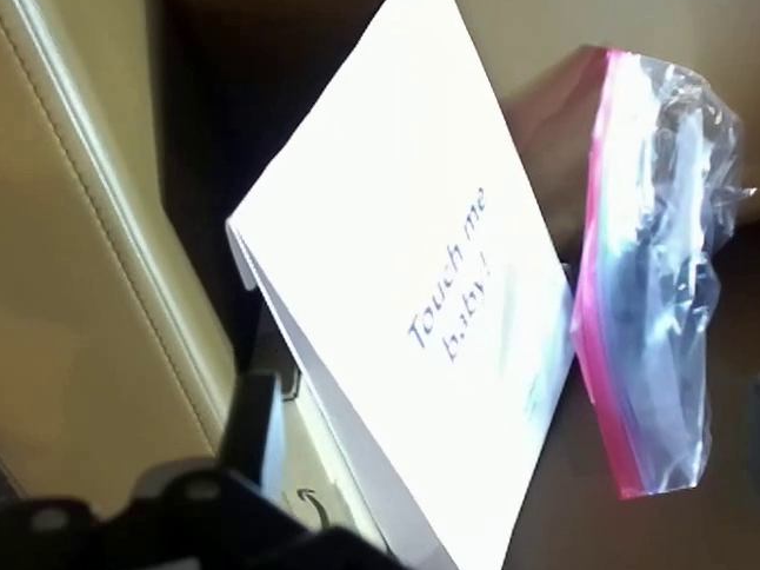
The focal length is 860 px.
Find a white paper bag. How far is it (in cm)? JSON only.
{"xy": [400, 238], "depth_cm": 43.1}
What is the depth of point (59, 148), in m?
0.28
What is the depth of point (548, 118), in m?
0.53
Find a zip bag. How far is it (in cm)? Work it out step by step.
Pixel: (660, 284)
Opposite edges: (645, 496), (676, 65)
Apparent size = sqrt((676 - 645)^2 + (496 - 65)^2) = 432 px
True size ≈ 25.7 cm
Depth = focal length * true size / apparent size = 860 * 25.7 / 432 = 51.2 cm
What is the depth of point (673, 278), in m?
0.55
